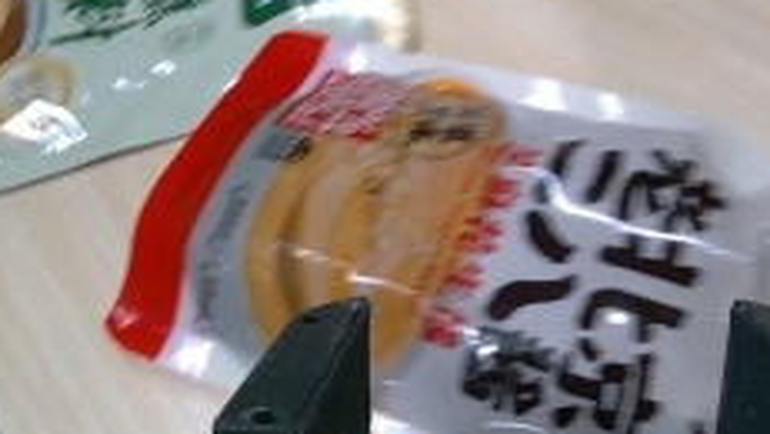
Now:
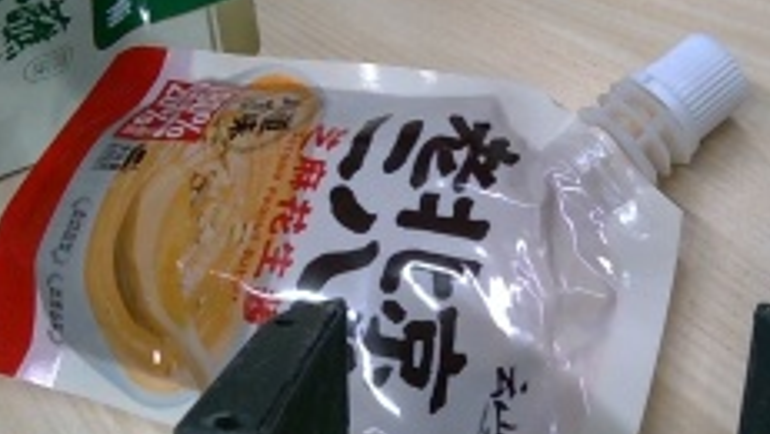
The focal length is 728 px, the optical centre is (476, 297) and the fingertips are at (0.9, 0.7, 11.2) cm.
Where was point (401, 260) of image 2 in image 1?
[601, 297]
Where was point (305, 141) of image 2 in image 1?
[494, 157]
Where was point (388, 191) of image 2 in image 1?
[590, 223]
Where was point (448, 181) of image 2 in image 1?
[656, 221]
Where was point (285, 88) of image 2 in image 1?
[462, 95]
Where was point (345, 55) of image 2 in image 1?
[517, 64]
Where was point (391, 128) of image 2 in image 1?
[587, 155]
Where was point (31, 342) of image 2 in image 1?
[174, 328]
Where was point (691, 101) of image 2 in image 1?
out of view
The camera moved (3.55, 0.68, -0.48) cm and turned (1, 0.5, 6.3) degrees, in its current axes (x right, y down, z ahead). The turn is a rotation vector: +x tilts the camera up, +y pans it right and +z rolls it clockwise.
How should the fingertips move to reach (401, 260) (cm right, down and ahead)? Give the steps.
Same point in image 1: (601, 297)
Lens distortion: small
Without the rotation = (601, 297) rotated by (-1, -0.5, -6.3) degrees = (594, 296)
Shift in x = 594 - 401 = 193 px
Pixels from centre = 594 - 476 = 118 px
Depth = (focal length * move right - pixels from centre * move ahead) / shift = (728 * 3.55 - 118 * (-0.48)) / 193 = (2584.4 - (-56.64)) / 193 = 2641.04 / 193 = 13.7 cm
Right of the camera = (x - centre x) * depth / focal length = (401 - 476) * 13.7 / 728 = -1.4 cm
Down from the camera = (y - centre y) * depth / focal length = (260 - 297) * 13.7 / 728 = -0.7 cm
From the fingertips = (right, down, depth) - fingertips = (-1.4, -0.7, 13.7) - (0.9, 0.7, 11.2) = (-2.3, -1.4, 2.5) cm
Between the fingers? no
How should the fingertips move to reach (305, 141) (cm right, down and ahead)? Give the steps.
Same point in image 1: (494, 157)
Lens distortion: small
Without the rotation = (494, 157) rotated by (-1, -0.5, -6.3) degrees = (473, 169)
Shift in x = 473 - 305 = 168 px
Pixels from centre = 473 - 476 = -3 px
Depth = (focal length * move right - pixels from centre * move ahead) / shift = (728 * 3.55 - (-3) * (-0.48)) / 168 = (2584.4 - 1.44) / 168 = 2582.96 / 168 = 15.4 cm
Right of the camera = (x - centre x) * depth / focal length = (305 - 476) * 15.4 / 728 = -3.6 cm
Down from the camera = (y - centre y) * depth / focal length = (141 - 297) * 15.4 / 728 = -3.3 cm
From the fingertips = (right, down, depth) - fingertips = (-3.6, -3.3, 15.4) - (0.9, 0.7, 11.2) = (-4.5, -4.0, 4.2) cm
Between the fingers? no
